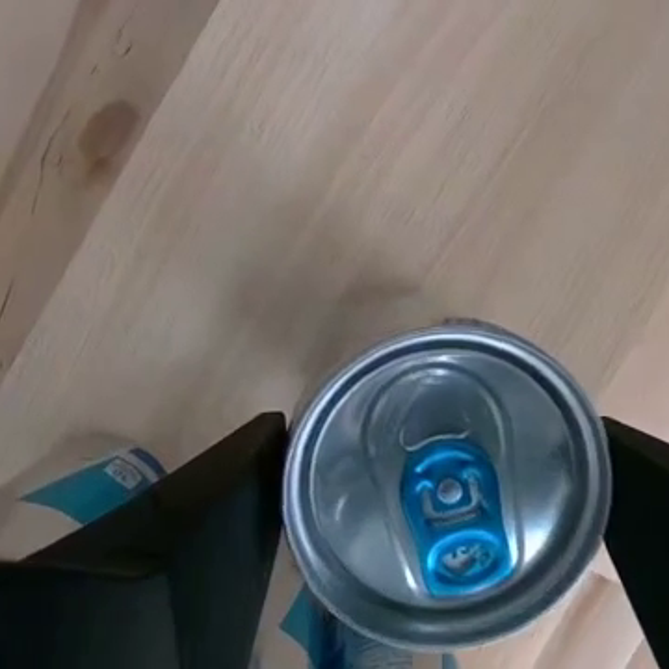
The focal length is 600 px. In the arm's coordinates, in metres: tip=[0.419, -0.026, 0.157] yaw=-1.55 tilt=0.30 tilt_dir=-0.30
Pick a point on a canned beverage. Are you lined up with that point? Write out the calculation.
Canned beverage: at (446, 476)
Going straight down, the gripper lands at: (452, 437)
Error right in the image ≈ -0.004 m
Error up in the image ≈ -0.002 m
Image right, in the arm's axes = (cos(yaw), sin(yaw)) = (cos(-1.55), sin(-1.55)) = (0.021, -1.000)
Image up, in the arm's axes = (-sin(yaw), cos(yaw)) = (1.000, 0.021)
Move = error right × image right + error up × image up = -0.004 × (0.021, -1.000) + (-0.002) × (1.000, 0.021) = (-0.002, 0.004) m
Target = tip + move = (0.419, -0.026) + (-0.002, 0.004) = (0.417, -0.022) m
Length of the move = √((-0.002)² + 0.004²) = 0.004 m
Lined up (within 0.02 m)? 0.004 < 0.02, so yes
